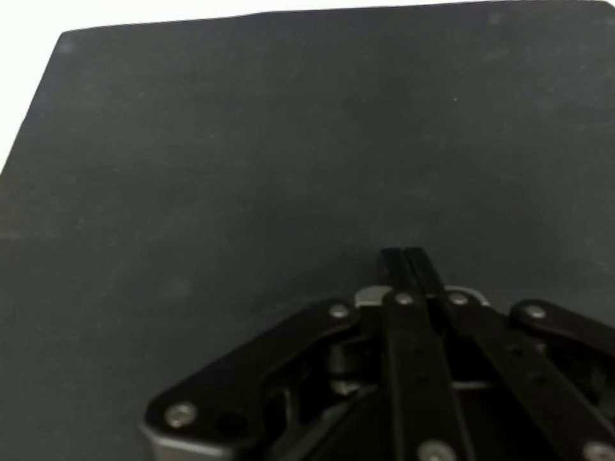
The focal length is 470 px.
Between the surface at (x=590, y=166) and the surface at (x=410, y=310), the nearer to the camera turns out to be the surface at (x=410, y=310).
The image puts the surface at (x=305, y=277) at a depth of 19 centimetres.
Seen from the camera, the surface at (x=426, y=268) lies at a depth of 15 centimetres.
